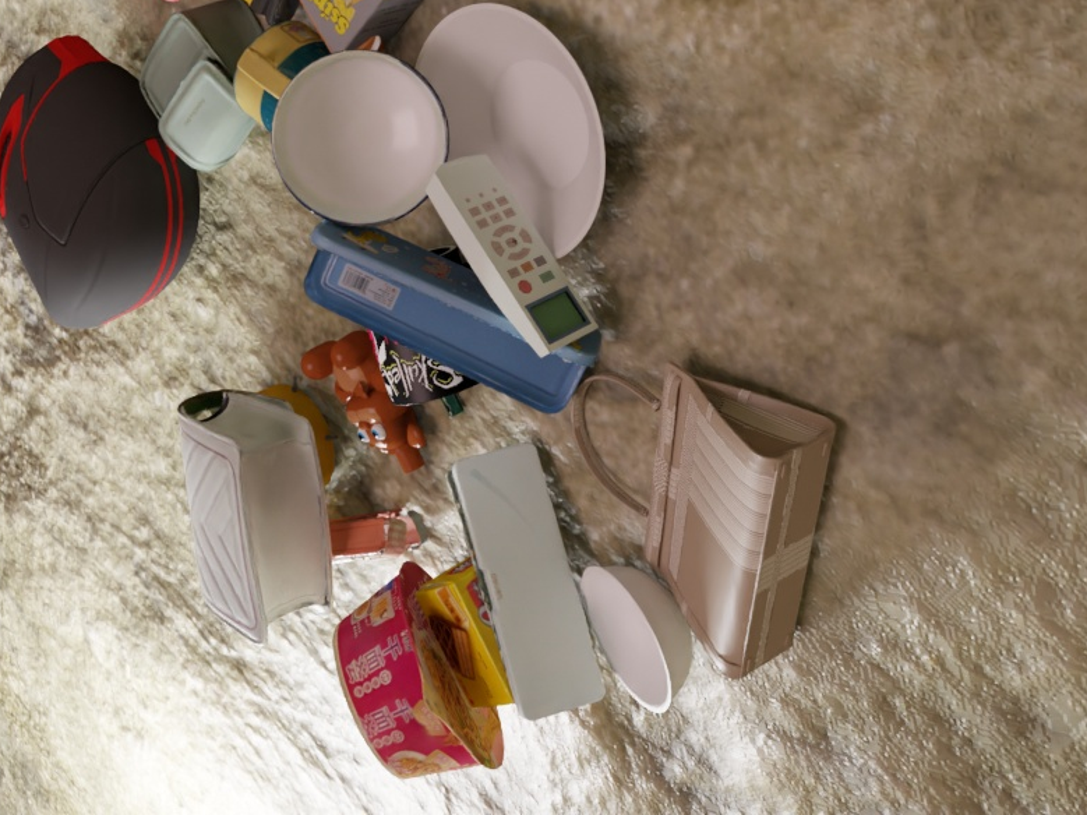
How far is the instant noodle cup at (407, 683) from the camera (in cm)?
104.0
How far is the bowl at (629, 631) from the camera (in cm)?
90.8
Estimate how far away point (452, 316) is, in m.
0.84
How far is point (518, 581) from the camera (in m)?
0.92
